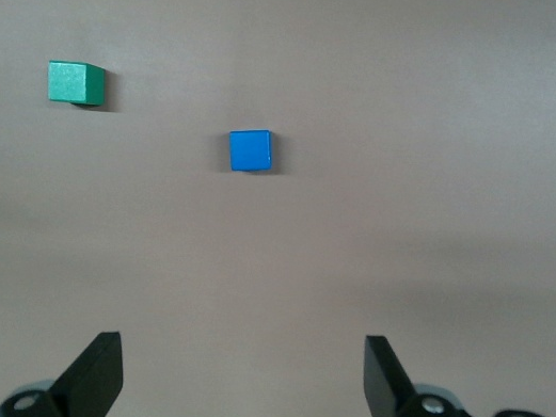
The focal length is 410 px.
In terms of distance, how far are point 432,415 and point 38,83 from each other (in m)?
0.625

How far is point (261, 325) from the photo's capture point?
0.608m

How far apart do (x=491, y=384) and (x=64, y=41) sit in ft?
2.553

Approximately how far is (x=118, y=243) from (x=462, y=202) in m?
0.487

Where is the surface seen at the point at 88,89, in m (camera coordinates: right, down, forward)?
(-0.242, -0.152, 0.516)

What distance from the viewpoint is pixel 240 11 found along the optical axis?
53.4 cm

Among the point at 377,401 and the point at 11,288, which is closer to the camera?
the point at 377,401

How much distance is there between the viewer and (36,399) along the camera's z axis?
0.108 metres

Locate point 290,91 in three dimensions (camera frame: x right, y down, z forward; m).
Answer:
(0.017, -0.158, 0.550)

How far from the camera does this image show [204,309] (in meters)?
0.606

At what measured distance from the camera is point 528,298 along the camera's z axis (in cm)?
59.1

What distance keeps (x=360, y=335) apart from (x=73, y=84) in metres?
0.517

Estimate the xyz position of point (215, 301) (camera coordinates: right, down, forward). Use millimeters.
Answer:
(-91, 134, 603)

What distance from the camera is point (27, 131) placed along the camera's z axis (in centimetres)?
56.8

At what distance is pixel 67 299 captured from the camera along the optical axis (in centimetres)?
60.8

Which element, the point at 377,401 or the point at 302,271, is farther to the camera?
the point at 302,271

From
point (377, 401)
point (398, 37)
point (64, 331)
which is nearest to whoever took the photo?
point (377, 401)

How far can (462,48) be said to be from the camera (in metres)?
0.535

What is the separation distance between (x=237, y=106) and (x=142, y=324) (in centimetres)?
34.8

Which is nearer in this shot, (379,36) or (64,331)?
(379,36)

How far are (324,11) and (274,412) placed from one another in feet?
1.900

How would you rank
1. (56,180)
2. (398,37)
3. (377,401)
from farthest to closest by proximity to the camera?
(56,180) > (398,37) > (377,401)

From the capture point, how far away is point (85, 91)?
1.678 feet
